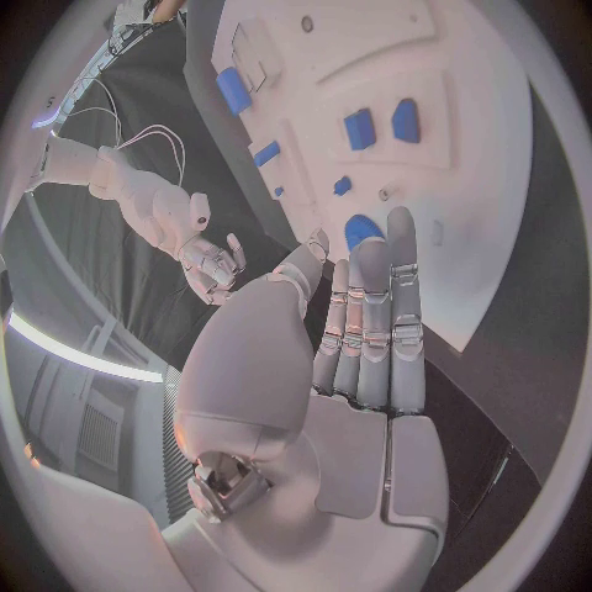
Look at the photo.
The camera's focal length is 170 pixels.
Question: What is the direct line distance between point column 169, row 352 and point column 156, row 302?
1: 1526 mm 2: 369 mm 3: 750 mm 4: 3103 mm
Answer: 2

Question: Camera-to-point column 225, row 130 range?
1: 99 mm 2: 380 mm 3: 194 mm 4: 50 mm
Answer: 2

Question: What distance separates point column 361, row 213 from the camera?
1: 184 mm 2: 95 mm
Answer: 1

